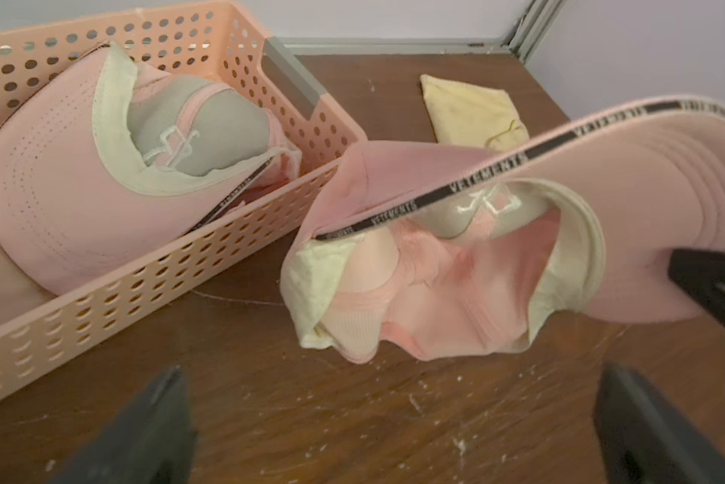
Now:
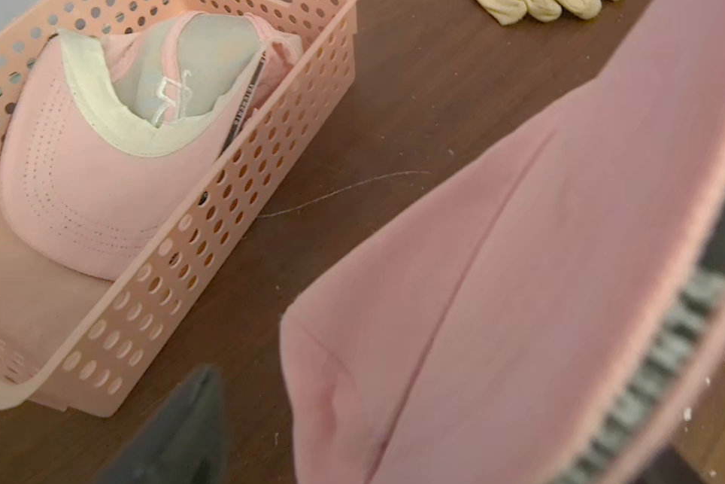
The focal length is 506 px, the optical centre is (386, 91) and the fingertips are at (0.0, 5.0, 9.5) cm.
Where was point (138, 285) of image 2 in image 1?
[73, 308]
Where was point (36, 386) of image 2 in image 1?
out of view
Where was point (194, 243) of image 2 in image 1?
[133, 291]
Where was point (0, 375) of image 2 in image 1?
out of view
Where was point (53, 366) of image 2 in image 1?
out of view
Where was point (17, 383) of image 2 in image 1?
out of view
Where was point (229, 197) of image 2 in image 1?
[182, 264]
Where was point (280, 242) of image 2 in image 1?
[199, 324]
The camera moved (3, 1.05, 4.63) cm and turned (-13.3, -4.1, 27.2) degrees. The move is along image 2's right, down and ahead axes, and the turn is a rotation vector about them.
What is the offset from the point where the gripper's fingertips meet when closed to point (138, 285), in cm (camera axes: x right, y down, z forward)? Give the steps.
In image 1: (73, 308)
Lens distortion: small, but non-square pixels can throw off triangulation
Depth by eye: about 25.7 cm
Right of the camera: about -12.6 cm
Down from the camera: about 9.1 cm
Offset = (right, down, depth) - fingertips = (-12.6, 9.1, 25.7) - (0.0, 5.0, 9.5) = (-12.6, 4.1, 16.2) cm
Between the fingers? no
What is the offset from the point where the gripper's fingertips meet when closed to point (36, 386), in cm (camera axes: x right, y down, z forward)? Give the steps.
In image 1: out of view, so can't triangulate
Depth by eye: about 21.5 cm
Right of the camera: about -14.9 cm
Down from the camera: about 11.6 cm
Offset = (right, down, depth) - fingertips = (-14.9, 11.6, 21.5) - (0.0, 5.0, 9.5) = (-14.9, 6.6, 12.0) cm
Between the fingers? no
